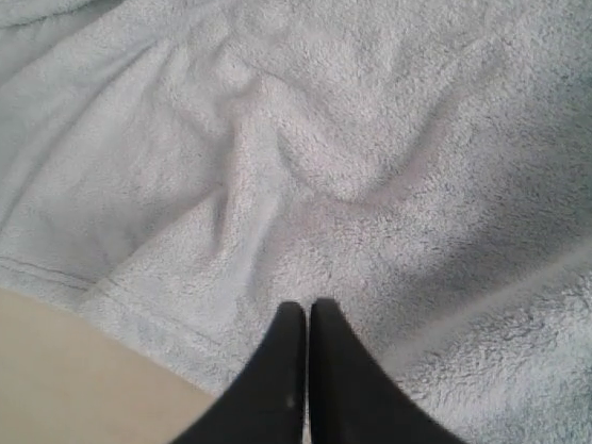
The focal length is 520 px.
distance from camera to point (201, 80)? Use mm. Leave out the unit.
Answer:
312
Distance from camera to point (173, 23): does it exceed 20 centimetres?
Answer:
yes
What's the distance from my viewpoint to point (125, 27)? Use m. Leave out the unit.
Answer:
0.331
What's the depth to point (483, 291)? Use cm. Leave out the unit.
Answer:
21.2
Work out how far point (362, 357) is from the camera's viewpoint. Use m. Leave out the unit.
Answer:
0.092
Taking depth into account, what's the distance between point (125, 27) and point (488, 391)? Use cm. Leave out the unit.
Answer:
29.1
